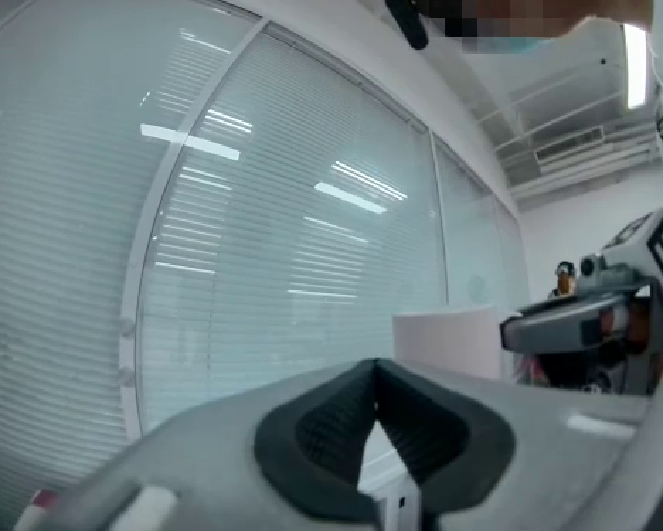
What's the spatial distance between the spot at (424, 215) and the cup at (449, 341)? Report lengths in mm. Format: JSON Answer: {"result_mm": 1019}
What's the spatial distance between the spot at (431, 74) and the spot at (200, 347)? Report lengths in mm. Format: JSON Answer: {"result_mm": 2625}
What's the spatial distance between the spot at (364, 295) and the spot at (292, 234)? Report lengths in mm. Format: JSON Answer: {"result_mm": 316}
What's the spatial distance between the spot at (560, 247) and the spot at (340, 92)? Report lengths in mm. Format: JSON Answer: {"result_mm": 3459}
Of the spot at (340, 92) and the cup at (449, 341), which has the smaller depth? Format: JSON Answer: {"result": "cup at (449, 341)"}
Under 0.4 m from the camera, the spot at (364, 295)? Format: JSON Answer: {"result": false}
